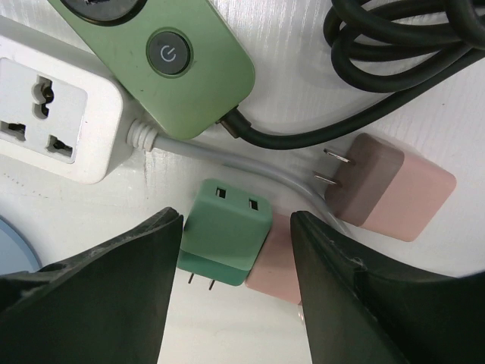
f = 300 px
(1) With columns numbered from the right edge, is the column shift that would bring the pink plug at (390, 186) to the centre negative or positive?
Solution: positive
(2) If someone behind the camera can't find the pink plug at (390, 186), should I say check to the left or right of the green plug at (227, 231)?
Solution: right
